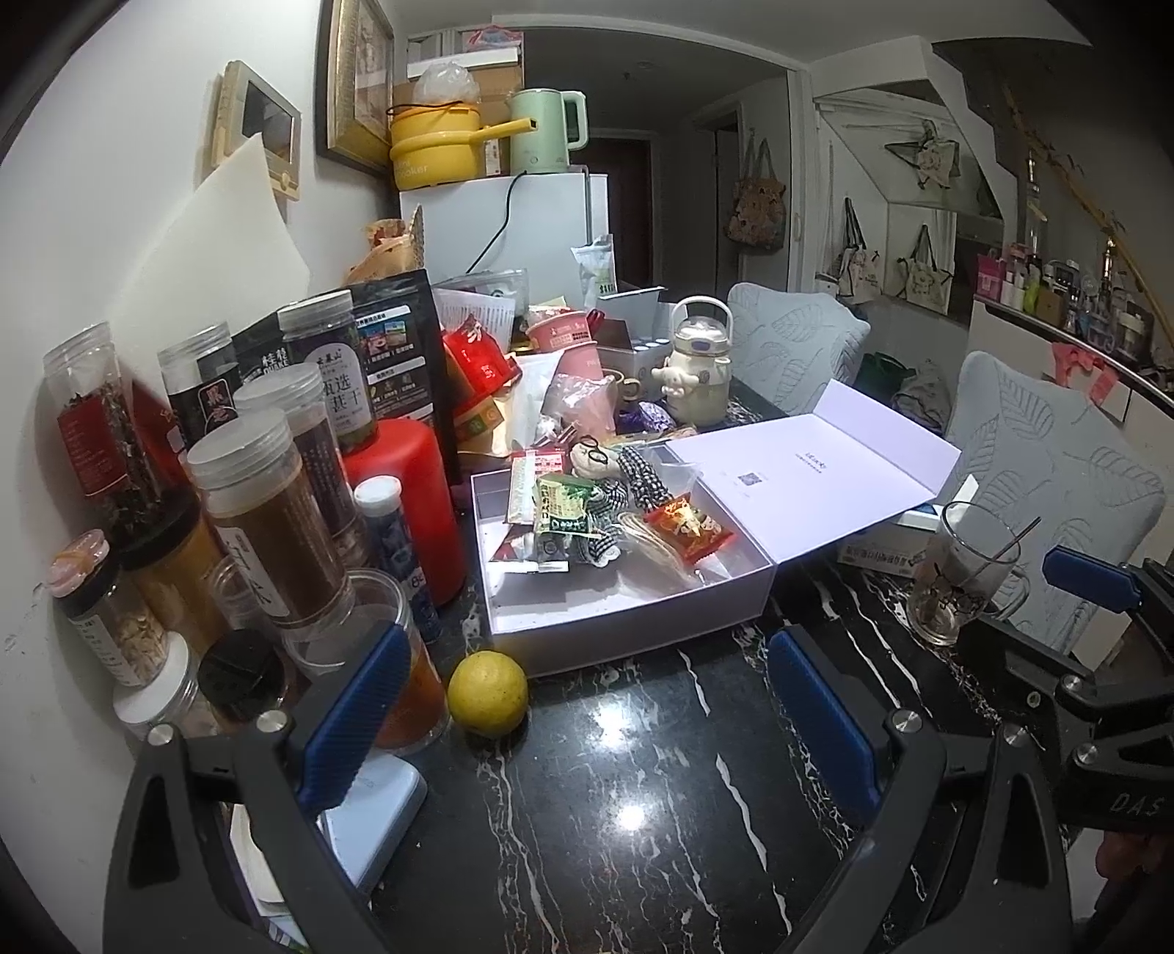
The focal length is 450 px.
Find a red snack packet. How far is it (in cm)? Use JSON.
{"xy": [686, 525], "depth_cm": 37.4}
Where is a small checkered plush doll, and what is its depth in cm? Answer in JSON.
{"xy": [624, 478], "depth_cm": 44.8}
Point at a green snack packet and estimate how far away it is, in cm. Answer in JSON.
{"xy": [560, 511], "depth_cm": 38.8}
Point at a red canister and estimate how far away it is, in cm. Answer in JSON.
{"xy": [412, 492], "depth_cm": 31.8}
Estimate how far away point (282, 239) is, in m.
0.410
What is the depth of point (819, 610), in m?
0.357
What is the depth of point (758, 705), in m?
0.286
